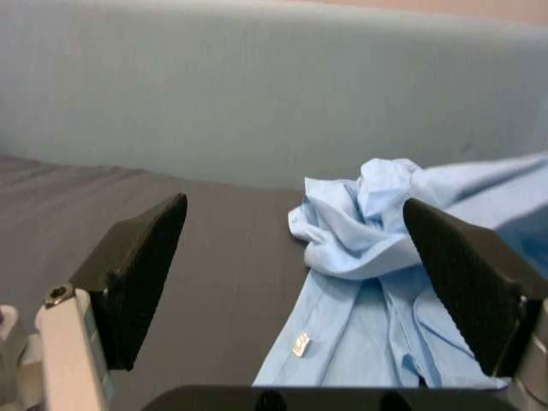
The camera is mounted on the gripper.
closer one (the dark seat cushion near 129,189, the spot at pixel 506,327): the spot at pixel 506,327
